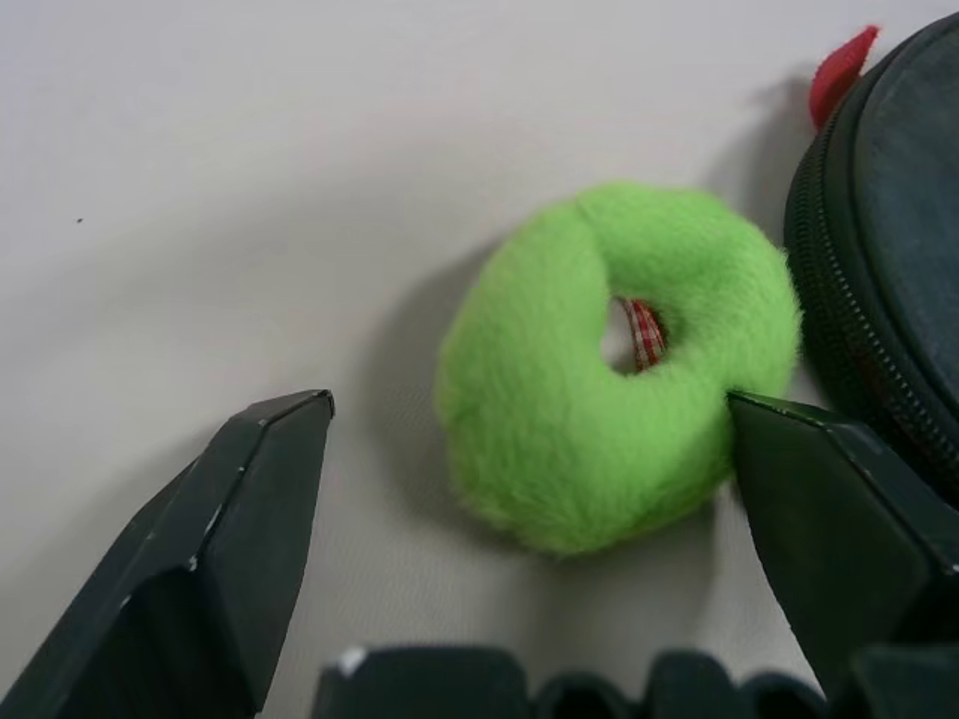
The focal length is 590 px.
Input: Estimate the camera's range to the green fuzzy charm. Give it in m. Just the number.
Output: 0.083
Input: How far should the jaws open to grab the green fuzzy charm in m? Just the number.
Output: 0.048
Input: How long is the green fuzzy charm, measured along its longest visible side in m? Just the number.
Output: 0.068
